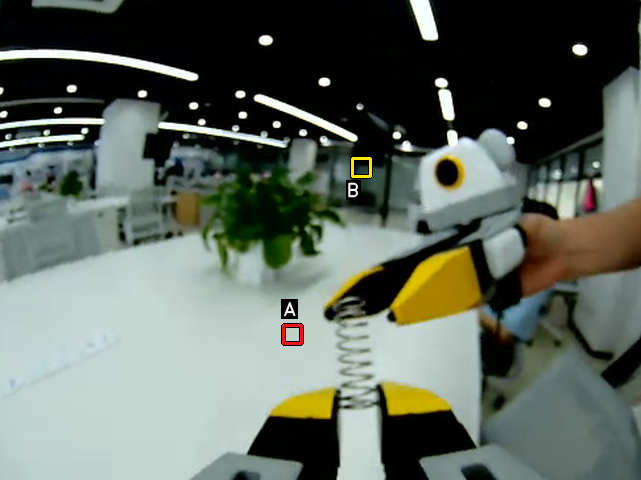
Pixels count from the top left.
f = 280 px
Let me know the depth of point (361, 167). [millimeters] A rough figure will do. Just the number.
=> 5242
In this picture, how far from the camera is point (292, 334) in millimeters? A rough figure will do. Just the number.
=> 502
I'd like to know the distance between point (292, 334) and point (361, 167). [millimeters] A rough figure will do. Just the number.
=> 5061
